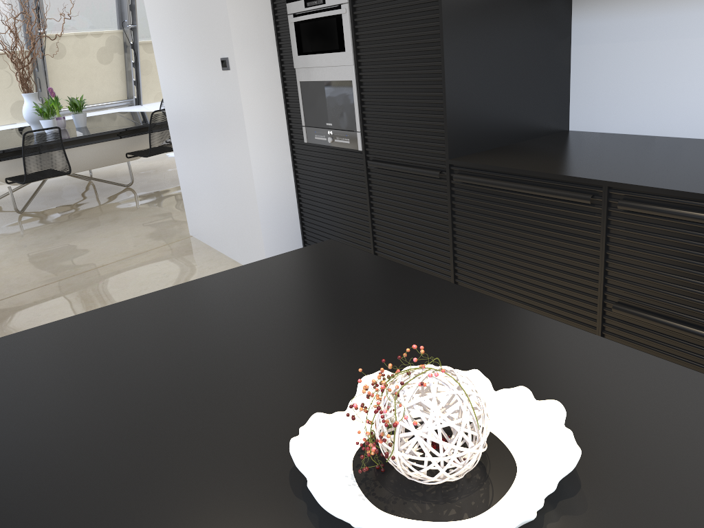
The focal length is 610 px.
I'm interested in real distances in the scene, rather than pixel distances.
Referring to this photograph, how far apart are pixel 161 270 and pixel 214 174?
770 mm

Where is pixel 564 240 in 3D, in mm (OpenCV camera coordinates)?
(781, -85, 2245)

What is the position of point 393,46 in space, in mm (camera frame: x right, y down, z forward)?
(187, -977, 2739)

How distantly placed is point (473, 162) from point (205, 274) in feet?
7.34

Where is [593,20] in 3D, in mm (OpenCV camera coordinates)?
(1102, -1108, 2780)

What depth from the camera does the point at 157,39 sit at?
4.46 meters

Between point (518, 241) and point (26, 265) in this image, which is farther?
point (26, 265)

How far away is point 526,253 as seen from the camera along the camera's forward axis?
242 centimetres

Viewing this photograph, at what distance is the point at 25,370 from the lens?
1.13 metres

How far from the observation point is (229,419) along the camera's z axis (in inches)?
36.0

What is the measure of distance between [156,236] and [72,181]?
3760 millimetres

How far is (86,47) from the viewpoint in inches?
371

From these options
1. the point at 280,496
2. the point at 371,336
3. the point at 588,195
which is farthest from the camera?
the point at 588,195

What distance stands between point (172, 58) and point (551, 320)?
12.8 ft

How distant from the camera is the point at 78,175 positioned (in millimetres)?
7213

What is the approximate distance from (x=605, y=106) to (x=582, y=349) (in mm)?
2190

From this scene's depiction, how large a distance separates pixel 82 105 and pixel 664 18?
20.9 ft

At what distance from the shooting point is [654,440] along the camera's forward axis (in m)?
0.78

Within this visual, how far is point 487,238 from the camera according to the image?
257cm

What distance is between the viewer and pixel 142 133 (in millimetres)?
6647

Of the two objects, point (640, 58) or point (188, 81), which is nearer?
point (640, 58)

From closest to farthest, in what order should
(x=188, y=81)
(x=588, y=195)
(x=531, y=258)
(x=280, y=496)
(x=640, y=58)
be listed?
(x=280, y=496)
(x=588, y=195)
(x=531, y=258)
(x=640, y=58)
(x=188, y=81)

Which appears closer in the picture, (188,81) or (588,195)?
(588,195)
